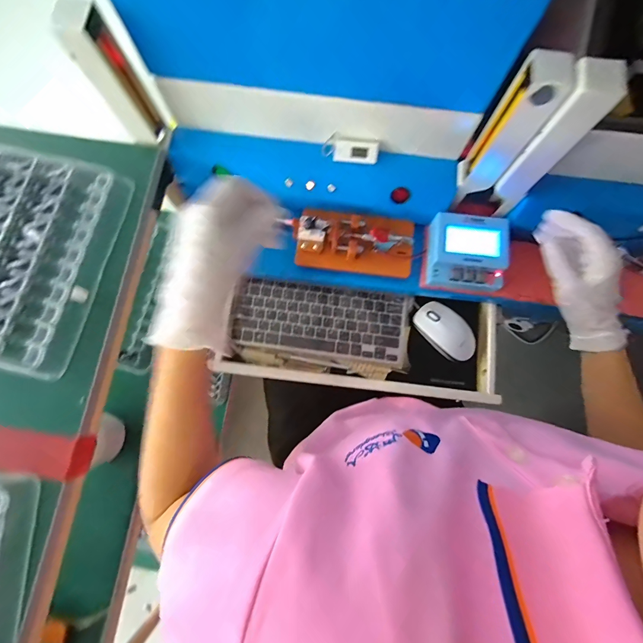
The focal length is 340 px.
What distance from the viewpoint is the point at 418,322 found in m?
0.54

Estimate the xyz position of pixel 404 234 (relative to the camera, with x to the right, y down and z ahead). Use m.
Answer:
(0.125, -0.131, 0.504)

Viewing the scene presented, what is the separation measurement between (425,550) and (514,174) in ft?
1.37

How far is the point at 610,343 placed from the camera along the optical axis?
0.37 metres

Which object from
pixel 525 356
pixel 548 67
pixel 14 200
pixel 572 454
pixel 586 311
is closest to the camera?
pixel 572 454

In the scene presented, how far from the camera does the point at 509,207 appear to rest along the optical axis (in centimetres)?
45.6

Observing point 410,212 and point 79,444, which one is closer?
point 79,444

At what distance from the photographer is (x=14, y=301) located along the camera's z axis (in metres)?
0.38

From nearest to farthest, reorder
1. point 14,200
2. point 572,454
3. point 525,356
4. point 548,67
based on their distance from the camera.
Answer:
point 572,454 → point 548,67 → point 14,200 → point 525,356

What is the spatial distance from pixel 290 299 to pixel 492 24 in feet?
1.31

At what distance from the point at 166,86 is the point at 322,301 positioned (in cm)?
34.5

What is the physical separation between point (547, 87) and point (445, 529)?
0.37 metres

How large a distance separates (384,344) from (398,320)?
47 mm

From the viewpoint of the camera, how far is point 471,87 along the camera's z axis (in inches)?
13.89

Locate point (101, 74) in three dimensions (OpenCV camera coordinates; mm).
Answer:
(-229, -257, 351)

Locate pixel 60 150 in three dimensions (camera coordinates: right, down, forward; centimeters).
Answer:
(-32.9, -21.5, 42.5)

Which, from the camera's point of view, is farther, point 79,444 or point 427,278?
point 427,278

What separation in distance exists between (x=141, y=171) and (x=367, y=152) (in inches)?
11.92

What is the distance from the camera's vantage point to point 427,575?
0.14m

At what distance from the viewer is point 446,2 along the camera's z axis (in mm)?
280

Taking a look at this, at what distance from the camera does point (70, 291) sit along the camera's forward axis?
0.38 meters

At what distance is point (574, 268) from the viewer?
0.37 metres

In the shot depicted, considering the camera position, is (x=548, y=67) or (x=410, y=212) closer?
(x=548, y=67)
